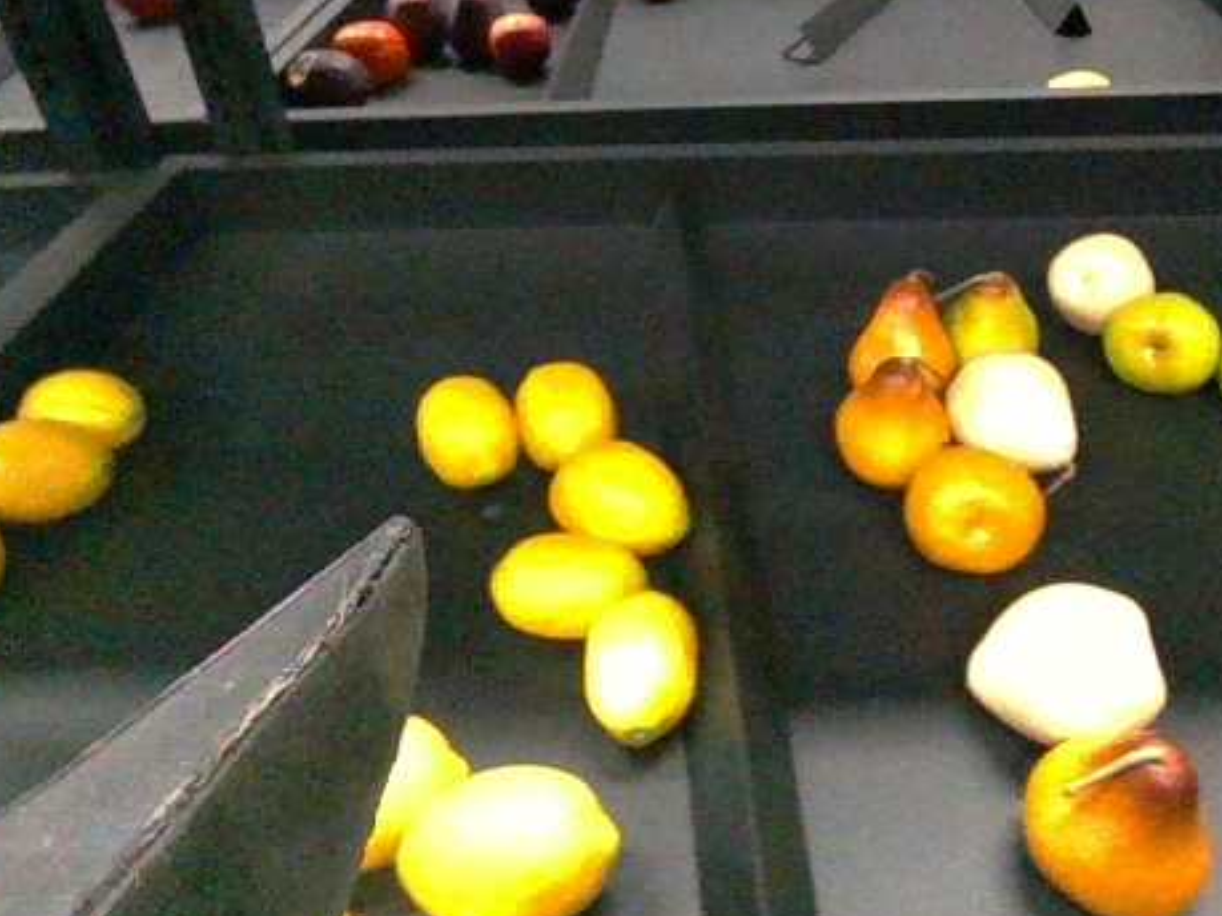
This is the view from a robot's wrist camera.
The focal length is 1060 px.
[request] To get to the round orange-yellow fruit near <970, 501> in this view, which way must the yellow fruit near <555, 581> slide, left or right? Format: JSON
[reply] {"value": "right"}
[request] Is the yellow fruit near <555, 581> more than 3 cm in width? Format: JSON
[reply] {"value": true}
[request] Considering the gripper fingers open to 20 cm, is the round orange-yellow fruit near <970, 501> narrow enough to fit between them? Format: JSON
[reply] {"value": true}
